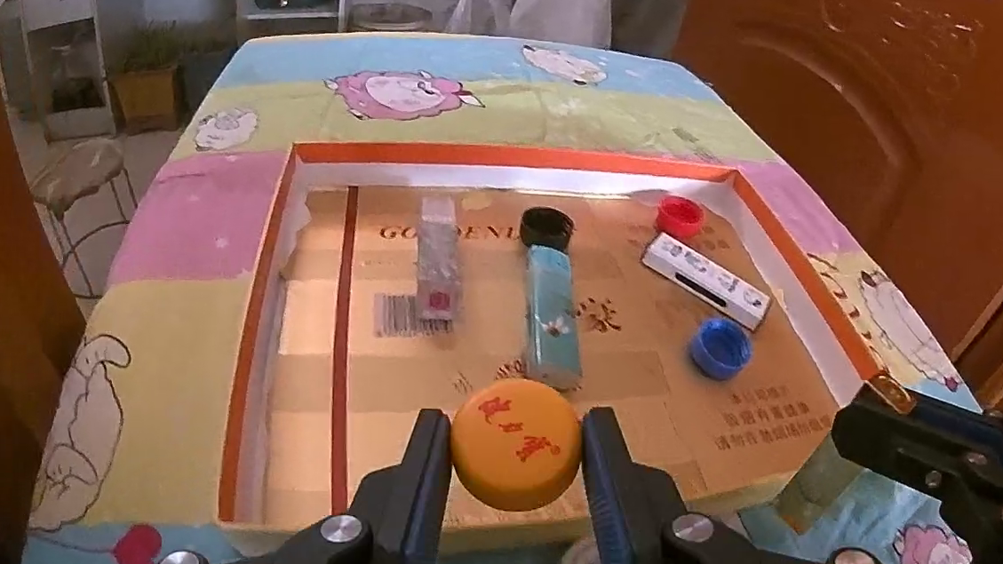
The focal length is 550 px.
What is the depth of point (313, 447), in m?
0.196
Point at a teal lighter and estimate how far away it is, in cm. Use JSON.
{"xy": [551, 342], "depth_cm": 23.8}
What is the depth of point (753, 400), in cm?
25.2
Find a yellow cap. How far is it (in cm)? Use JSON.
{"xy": [516, 441], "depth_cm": 11.5}
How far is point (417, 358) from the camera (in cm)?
23.5
